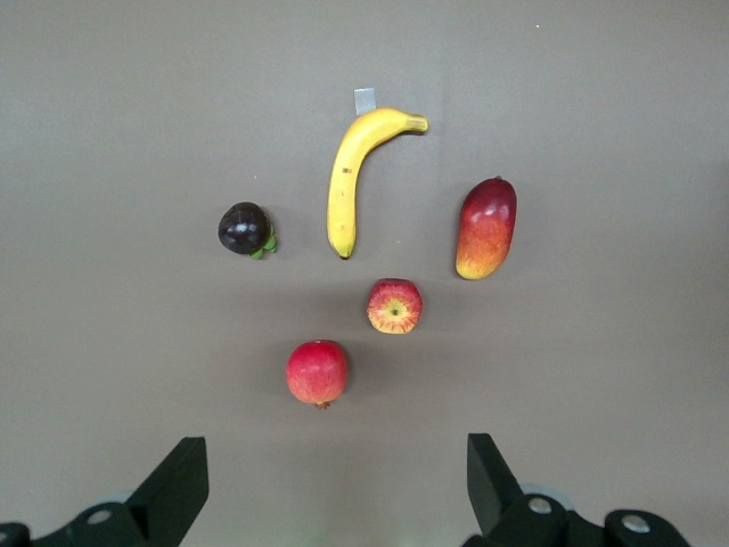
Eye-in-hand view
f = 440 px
Query: Turn the image upside down: which of the banana or the uniformly red round fruit at (317, 364) would now appear lower?
Options: the banana | the uniformly red round fruit
Result: the banana
Query: If the gripper sweeps from the far right of the camera view to the far left, does it pass the uniformly red round fruit at (317, 364) after or before passing its current position?
Options: after | before
Result: after
Query: From the camera's view, is it false that the apple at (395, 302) is to the left of the gripper?
Options: yes | no
Result: yes
Query: Suppose you tipped the photo onto its side so its top edge faced right. Which of the banana or the uniformly red round fruit at (317, 364) would sit nearer the right edge?
Options: the uniformly red round fruit | the banana
Result: the banana
